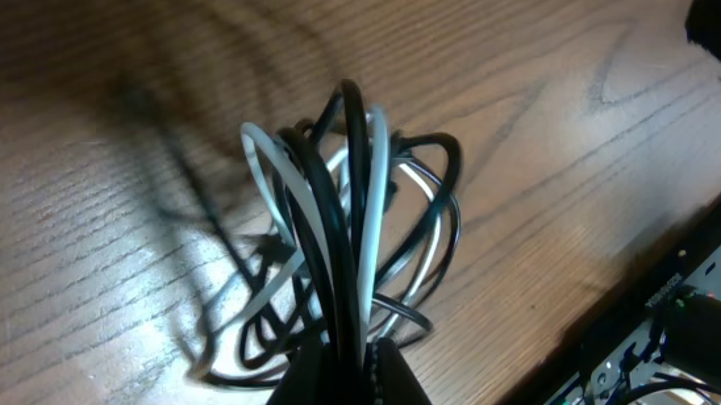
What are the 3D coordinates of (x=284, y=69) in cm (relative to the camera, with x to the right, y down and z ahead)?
(-3.2, -5.6, 17.8)

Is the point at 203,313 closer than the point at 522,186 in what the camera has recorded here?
Yes

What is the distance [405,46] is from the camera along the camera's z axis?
0.20 m

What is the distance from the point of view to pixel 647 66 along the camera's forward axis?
0.30 meters

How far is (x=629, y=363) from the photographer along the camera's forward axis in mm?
332

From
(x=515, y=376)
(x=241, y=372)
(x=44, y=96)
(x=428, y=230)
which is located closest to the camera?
(x=44, y=96)

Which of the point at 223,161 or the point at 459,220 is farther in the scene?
the point at 459,220

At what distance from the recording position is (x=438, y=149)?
228 millimetres

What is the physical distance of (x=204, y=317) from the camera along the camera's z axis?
0.19 metres

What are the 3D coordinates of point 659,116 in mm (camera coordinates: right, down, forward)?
(225, -65, 325)

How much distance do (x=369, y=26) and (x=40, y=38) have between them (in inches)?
4.88

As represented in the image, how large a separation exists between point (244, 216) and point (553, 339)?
0.862ft

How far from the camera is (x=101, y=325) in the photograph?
165mm

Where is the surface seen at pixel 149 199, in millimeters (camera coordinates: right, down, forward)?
(-82, -1, 164)

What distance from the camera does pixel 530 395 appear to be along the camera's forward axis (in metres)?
0.31

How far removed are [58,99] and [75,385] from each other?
0.11m

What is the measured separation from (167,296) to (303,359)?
4.68 inches

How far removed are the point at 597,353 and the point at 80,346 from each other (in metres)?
0.34

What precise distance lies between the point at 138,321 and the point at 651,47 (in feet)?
1.17

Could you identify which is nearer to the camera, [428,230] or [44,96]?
[44,96]

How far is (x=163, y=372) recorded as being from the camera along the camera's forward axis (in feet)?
0.60

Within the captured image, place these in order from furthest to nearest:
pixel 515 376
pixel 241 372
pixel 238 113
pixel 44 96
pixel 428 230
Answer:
pixel 515 376, pixel 428 230, pixel 241 372, pixel 238 113, pixel 44 96

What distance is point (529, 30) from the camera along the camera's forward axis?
24.0 cm
